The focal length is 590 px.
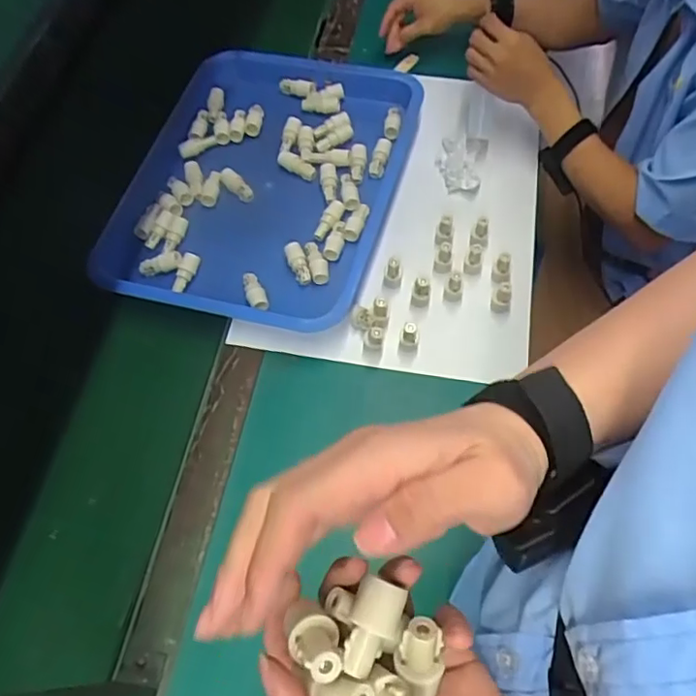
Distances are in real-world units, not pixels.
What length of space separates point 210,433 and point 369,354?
20.1 centimetres

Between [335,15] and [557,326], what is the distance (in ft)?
2.122

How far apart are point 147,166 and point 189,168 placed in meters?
0.058

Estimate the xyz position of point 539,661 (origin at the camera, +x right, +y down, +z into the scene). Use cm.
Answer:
(9.4, 15.4, 29.1)

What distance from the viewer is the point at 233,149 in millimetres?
840

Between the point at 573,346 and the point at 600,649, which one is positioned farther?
the point at 573,346

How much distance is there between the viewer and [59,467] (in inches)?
25.71

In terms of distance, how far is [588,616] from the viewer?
23.0cm

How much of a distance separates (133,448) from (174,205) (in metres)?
0.333

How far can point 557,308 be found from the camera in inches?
35.48

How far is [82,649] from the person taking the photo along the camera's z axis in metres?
0.611

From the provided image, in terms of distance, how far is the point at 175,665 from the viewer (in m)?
0.556

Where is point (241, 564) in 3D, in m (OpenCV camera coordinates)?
(-0.041, 0.083, 0.227)

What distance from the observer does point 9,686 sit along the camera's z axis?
0.576 metres

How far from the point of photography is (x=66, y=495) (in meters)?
0.637

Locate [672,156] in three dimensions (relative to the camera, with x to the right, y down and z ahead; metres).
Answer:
(0.354, -0.209, 0.645)

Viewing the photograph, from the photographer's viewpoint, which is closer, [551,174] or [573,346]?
[573,346]

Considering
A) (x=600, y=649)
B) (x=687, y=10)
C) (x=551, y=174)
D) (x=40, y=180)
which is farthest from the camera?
(x=40, y=180)

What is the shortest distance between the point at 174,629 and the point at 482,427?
1.481 ft

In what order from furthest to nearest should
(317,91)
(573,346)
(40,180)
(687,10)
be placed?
(40,180) → (317,91) → (687,10) → (573,346)

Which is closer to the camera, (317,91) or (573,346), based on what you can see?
(573,346)

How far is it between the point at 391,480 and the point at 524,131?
0.760 m

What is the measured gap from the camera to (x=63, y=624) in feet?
2.007
